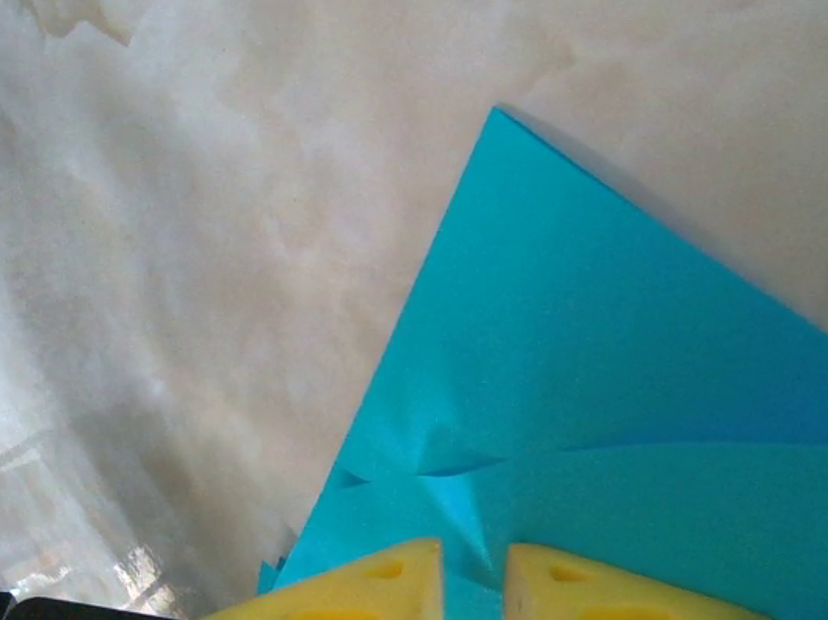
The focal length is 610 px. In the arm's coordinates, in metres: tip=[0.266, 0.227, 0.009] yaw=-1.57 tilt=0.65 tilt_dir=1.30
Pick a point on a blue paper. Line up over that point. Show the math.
Blue paper: pixel (571, 341)
Where the gripper would land: (491, 570)
Error right in the image ~ 0.013 m
Error up in the image ~ 0.040 m
Image right, in the arm's axes = (cos(yaw), sin(yaw)) = (cos(-1.57), sin(-1.57)) = (0.001, -1.000)
Image up, in the arm's axes = (-sin(yaw), cos(yaw)) = (1.000, 0.001)
Move = error right * image right + error up * image up = 0.013 * (0.001, -1.000) + 0.040 * (1.000, 0.001) = (0.040, -0.013) m
Target = tip + move = (0.266, 0.227) + (0.040, -0.013) = (0.306, 0.214) m
Length of the move = sqrt(0.040**2 + (-0.013)**2) = 0.042 m
Lined up before the move (within 0.02 m)? 0.042 >= 0.02, so no
